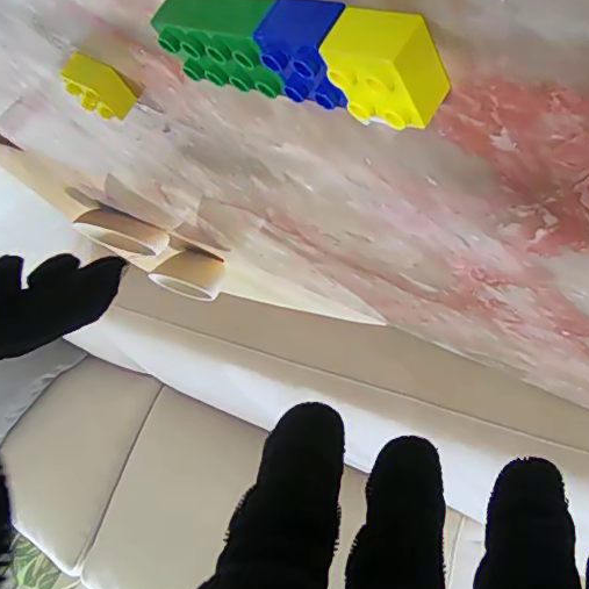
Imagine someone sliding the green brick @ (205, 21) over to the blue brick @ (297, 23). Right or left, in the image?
Right
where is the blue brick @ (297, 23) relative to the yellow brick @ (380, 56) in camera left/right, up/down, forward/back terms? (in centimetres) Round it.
Left: 3 centimeters, up: 2 centimeters and forward: 2 centimeters
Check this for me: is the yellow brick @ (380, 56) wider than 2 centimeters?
Yes
